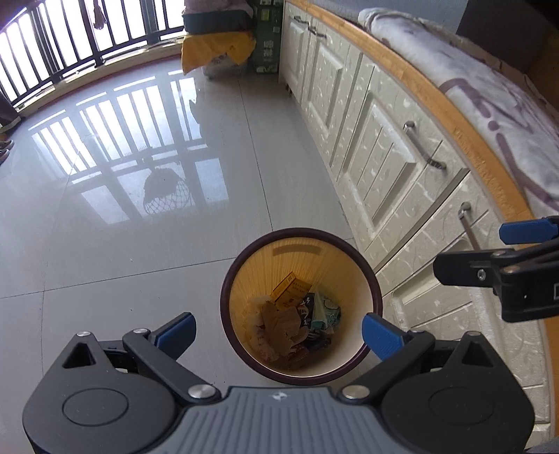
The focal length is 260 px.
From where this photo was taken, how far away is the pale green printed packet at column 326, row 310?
0.512 m.
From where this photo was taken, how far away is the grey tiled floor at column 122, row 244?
0.688 m.
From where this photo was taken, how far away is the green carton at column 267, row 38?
0.919 m.
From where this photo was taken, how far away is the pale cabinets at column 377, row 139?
0.462 m.
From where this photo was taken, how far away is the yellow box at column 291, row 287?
0.548 m.
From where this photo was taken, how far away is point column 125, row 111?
0.989 m.
